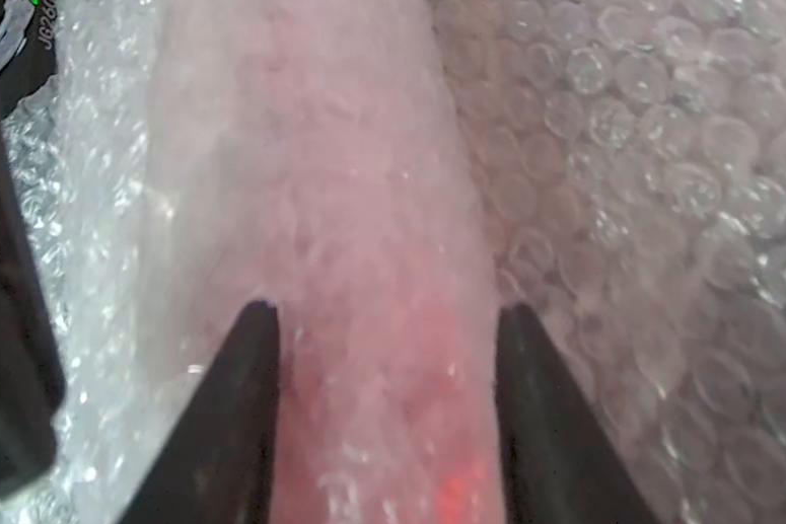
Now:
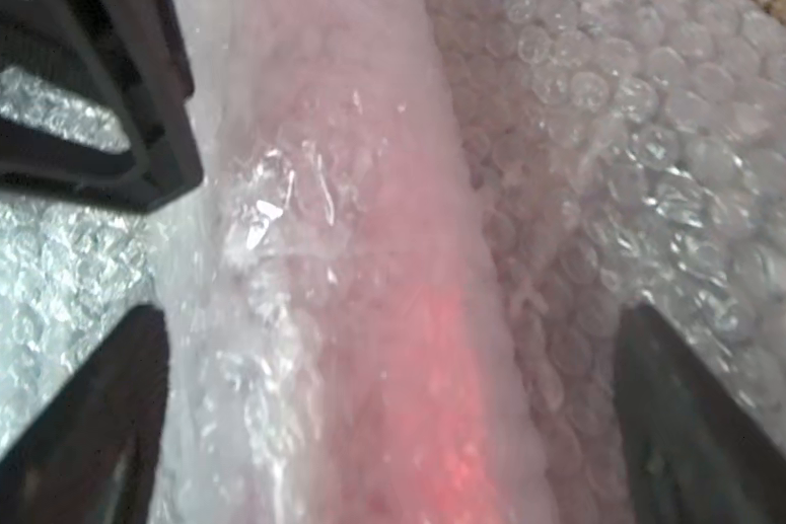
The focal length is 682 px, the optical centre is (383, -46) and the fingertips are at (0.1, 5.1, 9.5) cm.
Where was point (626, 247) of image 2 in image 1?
[762, 422]
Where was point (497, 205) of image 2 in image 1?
[568, 339]
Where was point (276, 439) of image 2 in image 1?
out of view
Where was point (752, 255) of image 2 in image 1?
out of view
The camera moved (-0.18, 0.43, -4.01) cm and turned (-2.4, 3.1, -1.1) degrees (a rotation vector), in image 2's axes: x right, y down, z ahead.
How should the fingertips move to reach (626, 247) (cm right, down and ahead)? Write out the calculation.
Match in image 1: (762, 422)
Lens distortion: small
Without the rotation = (762, 422) rotated by (2.4, -3.1, 1.1) degrees = (698, 376)
Disparity in y = 376 - 247 = 129 px
Pixels from centre = 376 - (-46) = 422 px
Depth = (focal length * move down - pixels from centre * move ahead) / disparity = (682 * 0.43 - 422 * (-4.01)) / 129 = (293.26 - (-1692.22)) / 129 = 1985.48 / 129 = 15.4 cm
Right of the camera ≈ 5.4 cm
Down from the camera ≈ 6.2 cm
From the fingertips = (right, down, depth) - fingertips = (5.4, 6.2, 15.4) - (0.1, 5.1, 9.5) = (5.3, 1.1, 5.9) cm
If I closed now, would that point be between the fingertips? no
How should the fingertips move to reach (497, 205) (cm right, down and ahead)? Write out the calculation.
Match in image 1: (568, 339)
Lens distortion: small
Without the rotation = (568, 339) rotated by (2.4, -3.1, 1.1) degrees = (518, 301)
Disparity in y = 301 - 205 = 96 px
Pixels from centre = 301 - (-46) = 347 px
Depth = (focal length * move down - pixels from centre * move ahead) / disparity = (682 * 0.43 - 347 * (-4.01)) / 96 = (293.26 - (-1391.47)) / 96 = 1684.73 / 96 = 17.5 cm
Right of the camera ≈ 2.9 cm
Down from the camera ≈ 6.0 cm
From the fingertips = (right, down, depth) - fingertips = (2.9, 6.0, 17.5) - (0.1, 5.1, 9.5) = (2.8, 0.9, 8.0) cm
If I closed now, would that point be between the fingertips? no
